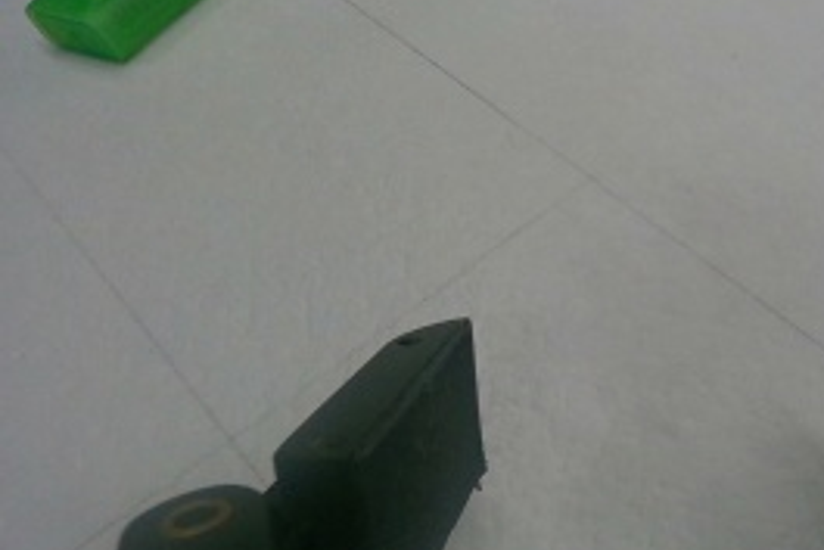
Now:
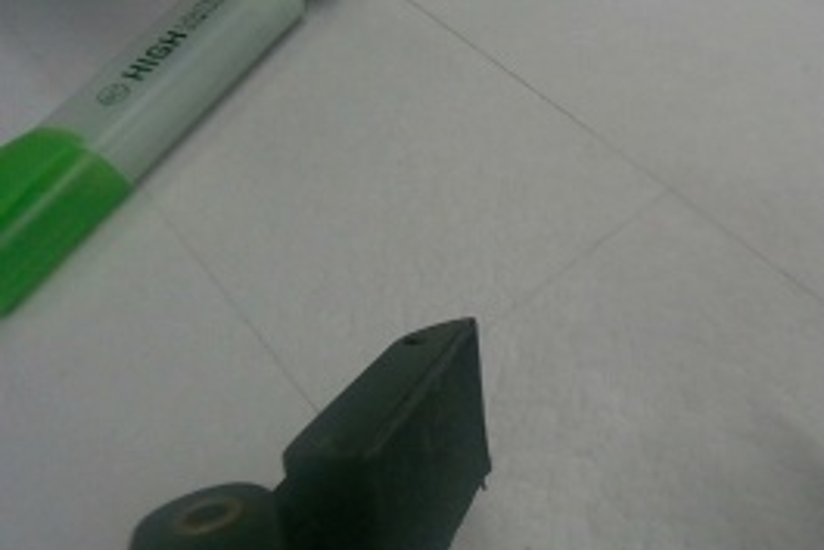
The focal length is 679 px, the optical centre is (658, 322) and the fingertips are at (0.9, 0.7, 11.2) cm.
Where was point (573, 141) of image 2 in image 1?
[493, 130]
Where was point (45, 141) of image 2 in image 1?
out of view
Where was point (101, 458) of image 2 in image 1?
out of view
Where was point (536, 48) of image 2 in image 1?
[459, 36]
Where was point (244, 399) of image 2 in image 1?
[130, 401]
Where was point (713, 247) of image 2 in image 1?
[634, 236]
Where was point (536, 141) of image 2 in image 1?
[454, 130]
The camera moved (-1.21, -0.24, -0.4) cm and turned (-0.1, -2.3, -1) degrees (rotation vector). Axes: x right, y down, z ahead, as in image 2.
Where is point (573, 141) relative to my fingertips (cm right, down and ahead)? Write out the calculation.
In image 1: (493, 130)
Lens distortion: small
With the camera's turn undone = (493, 130) rotated by (0.1, 2.3, 1) degrees = (525, 128)
Shift in x = 525 − 573 = -48 px
Pixels from centre = 525 − 658 = -133 px
Depth = (focal length × move right − pixels from centre × move ahead) / shift = (679 × (-1.21) − (-133) × (-0.4)) / (-48) = (-821.59 − 53.2) / (-48) = -874.79 / (-48) = 18.2 cm
Right of the camera = (x − centre x) × depth / focal length = (573 − 658) × 18.2 / 679 = -2.3 cm
Down from the camera = (y − centre y) × depth / focal length = (141 − 322) × 18.2 / 679 = -4.9 cm
From the fingertips = (right, down, depth) − fingertips = (-2.3, -4.9, 18.2) − (0.9, 0.7, 11.2) = (-3.2, -5.6, 7.0) cm
If I closed now, would that point be between the fingertips? no
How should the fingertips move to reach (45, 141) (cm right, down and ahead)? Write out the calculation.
In image 1: out of view, so can't triangulate
Estimated depth ≈ 15.4 cm
Right of the camera ≈ -14.1 cm
Down from the camera ≈ -4.2 cm
From the fingertips = (right, down, depth) − fingertips = (-14.1, -4.2, 15.4) − (0.9, 0.7, 11.2) = (-15.0, -4.9, 4.2) cm
If I closed now, would that point be between the fingertips? no
